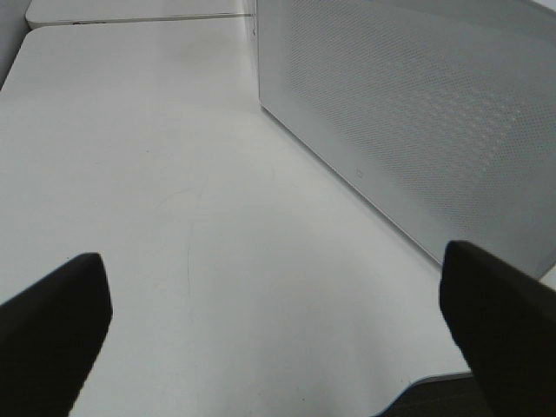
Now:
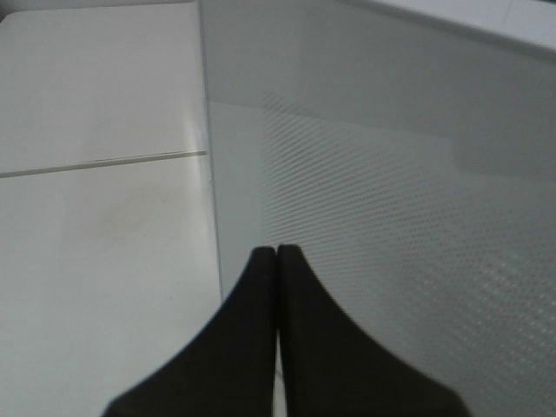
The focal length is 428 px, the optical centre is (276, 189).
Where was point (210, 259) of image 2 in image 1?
[251, 81]
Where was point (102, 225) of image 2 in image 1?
[181, 57]
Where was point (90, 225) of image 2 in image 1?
[173, 57]
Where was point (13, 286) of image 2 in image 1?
[132, 86]
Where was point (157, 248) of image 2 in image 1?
[217, 72]
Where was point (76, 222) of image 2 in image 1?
[164, 54]
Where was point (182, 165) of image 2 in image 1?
[233, 23]
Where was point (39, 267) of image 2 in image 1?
[145, 77]
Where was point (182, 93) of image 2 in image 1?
out of view
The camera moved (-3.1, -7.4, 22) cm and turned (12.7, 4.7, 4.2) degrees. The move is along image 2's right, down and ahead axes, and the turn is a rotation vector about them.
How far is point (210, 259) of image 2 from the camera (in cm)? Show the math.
Same point in image 1: (251, 81)
Lens distortion: small
Without the rotation = (251, 81) rotated by (-12.7, -4.7, -4.2) degrees = (212, 181)
Disparity in y = 181 − 259 = -78 px
Pixels from centre = 181 − 189 = -8 px
Depth = (focal length × move down − pixels from centre × move ahead) ÷ disparity = (428 × (-7.4) − (-8) × 22) ÷ (-78) = (-3167.2 − (-176)) ÷ (-78) = -2991.2 ÷ (-78) = 38.3 cm
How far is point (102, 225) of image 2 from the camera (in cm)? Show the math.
Same point in image 1: (181, 57)
Lens distortion: small
Without the rotation = (181, 57) rotated by (-12.7, -4.7, -4.2) degrees = (142, 162)
Disparity in y = 162 − 225 = -63 px
Pixels from centre = 162 − 189 = -27 px
Depth = (focal length × move down − pixels from centre × move ahead) ÷ disparity = (428 × (-7.4) − (-27) × 22) ÷ (-63) = (-3167.2 − (-594)) ÷ (-63) = -2573.2 ÷ (-63) = 40.8 cm
